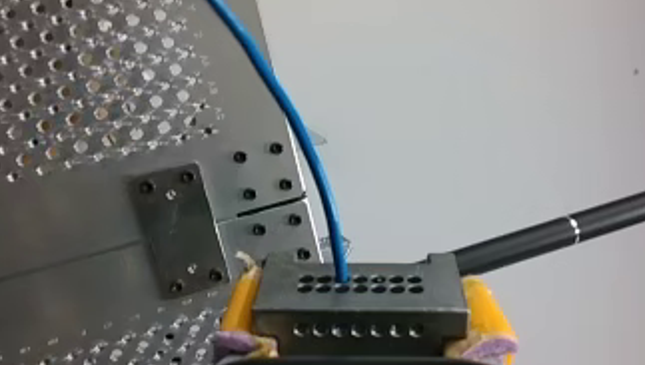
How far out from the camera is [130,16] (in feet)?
1.496

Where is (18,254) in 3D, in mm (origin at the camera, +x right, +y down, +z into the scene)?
(-221, 53, 450)

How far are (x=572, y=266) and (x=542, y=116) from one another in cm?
30.2

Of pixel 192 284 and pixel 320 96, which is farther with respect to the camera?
pixel 320 96

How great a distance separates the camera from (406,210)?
112.9 centimetres

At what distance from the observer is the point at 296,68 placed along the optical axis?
3.448 ft

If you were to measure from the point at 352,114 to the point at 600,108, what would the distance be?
20.79 inches

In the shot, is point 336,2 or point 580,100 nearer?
point 336,2

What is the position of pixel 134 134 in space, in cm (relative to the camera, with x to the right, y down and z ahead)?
(-14.1, -3.6, 46.2)

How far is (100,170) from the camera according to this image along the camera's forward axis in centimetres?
45.8

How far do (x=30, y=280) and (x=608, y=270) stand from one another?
100.6 cm

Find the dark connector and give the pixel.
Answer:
(358,294)

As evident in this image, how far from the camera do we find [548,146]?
1.191 m

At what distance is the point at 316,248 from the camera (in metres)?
0.496

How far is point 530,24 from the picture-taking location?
3.809 feet

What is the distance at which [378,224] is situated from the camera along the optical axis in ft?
3.654

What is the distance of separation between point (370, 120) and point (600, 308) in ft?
1.852

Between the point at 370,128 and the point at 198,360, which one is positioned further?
the point at 370,128
